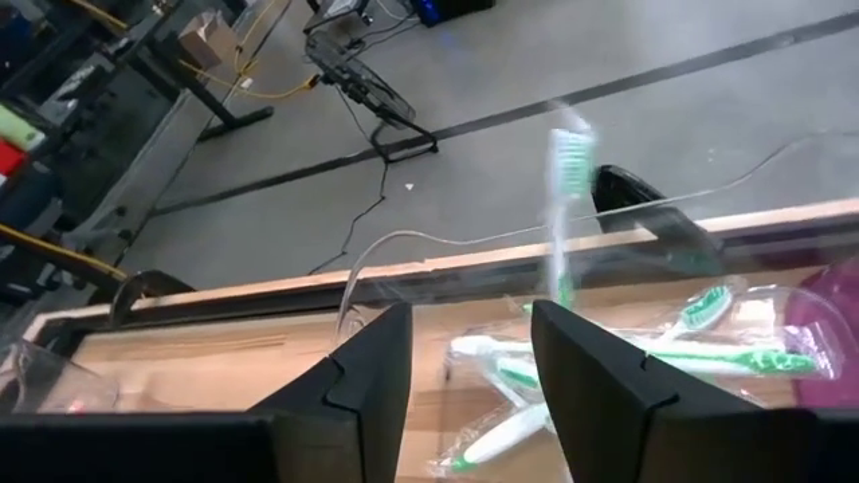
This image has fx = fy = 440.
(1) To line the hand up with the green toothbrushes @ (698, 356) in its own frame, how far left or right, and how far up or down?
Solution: 11.9cm to the right; 7.4cm down
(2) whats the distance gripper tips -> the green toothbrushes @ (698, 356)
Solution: 16.5cm
